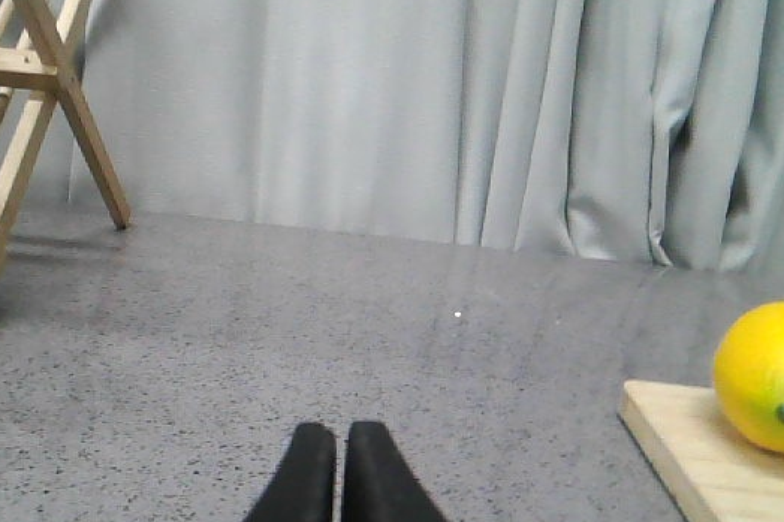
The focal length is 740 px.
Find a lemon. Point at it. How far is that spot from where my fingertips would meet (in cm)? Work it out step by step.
Where the fingertips would meet: at (339, 474), depth ≈ 11.6 cm
Lemon: at (772, 379), depth ≈ 30.7 cm
Ahead = object depth − fingertip depth = 30.7 − 11.6 = 19.1 cm
Right of the fingertips ≈ 17.8 cm
Down from the fingertips ≈ 1.4 cm
Straight-line distance = √(ahead² + right² + down²) = √(19.1² + 17.8² + 1.4²) = 26.1 cm
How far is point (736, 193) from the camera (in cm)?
69.8
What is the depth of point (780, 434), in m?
0.31
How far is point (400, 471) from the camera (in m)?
0.10
